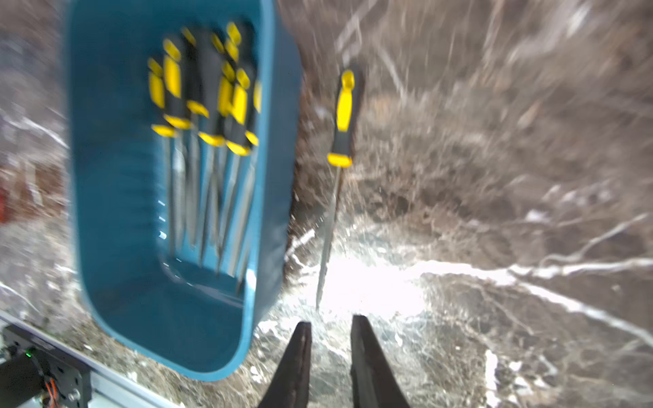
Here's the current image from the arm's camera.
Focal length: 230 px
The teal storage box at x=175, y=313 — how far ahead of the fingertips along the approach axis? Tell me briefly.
Estimated 73 mm.

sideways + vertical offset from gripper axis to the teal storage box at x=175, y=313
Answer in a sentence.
Go 129 mm to the left and 78 mm down.

